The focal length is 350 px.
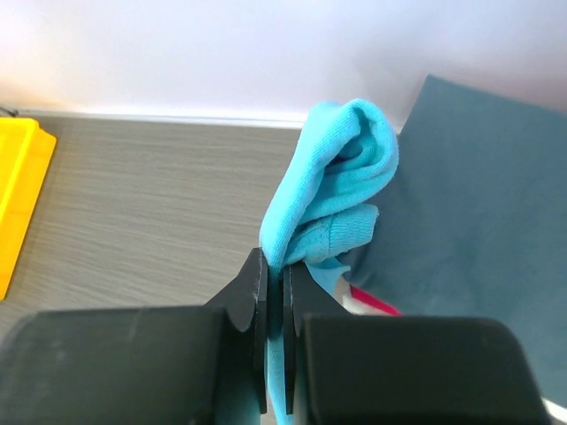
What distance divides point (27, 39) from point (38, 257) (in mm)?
401

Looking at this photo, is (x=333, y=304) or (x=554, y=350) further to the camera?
(x=554, y=350)

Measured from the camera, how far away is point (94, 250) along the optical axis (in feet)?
2.036

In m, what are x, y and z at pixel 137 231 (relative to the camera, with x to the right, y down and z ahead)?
(-0.253, 0.033, 0.594)

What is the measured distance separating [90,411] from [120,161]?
0.694m

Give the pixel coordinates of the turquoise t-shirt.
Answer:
[341, 177]

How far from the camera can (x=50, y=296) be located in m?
0.634

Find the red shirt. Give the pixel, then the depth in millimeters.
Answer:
(376,303), 309 millimeters

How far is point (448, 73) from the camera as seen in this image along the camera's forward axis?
35.3 centimetres

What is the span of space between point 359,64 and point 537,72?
0.167 meters

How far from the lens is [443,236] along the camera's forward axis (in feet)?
0.967

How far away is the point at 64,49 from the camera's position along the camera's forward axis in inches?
18.66

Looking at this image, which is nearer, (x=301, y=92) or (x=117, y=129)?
(x=301, y=92)

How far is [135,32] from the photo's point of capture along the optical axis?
1.312 ft

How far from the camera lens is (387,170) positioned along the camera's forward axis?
0.129 m

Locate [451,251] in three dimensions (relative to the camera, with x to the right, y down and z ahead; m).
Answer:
(0.140, 0.033, 0.291)

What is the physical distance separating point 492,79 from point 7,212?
806 millimetres

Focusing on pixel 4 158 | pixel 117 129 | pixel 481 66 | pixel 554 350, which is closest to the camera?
pixel 554 350

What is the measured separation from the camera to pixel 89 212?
0.647 metres
